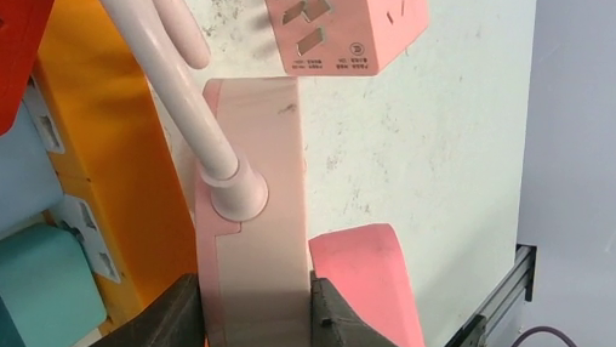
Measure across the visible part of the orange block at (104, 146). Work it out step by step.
True size ≈ 3.6 cm
Opposite edges: (52, 162), (163, 130)
Size in the image = √((163 − 52)² + (162 − 130)²) = 116 px
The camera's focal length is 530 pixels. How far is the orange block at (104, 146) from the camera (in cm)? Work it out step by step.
Distance = focal length × true size ÷ size in the image = 530 × 3.6 ÷ 116 = 16.4 cm
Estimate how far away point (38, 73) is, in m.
0.144
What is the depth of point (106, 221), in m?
0.166
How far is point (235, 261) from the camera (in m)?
0.129
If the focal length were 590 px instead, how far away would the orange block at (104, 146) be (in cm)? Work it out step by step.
Distance = focal length × true size ÷ size in the image = 590 × 3.6 ÷ 116 = 18.3 cm
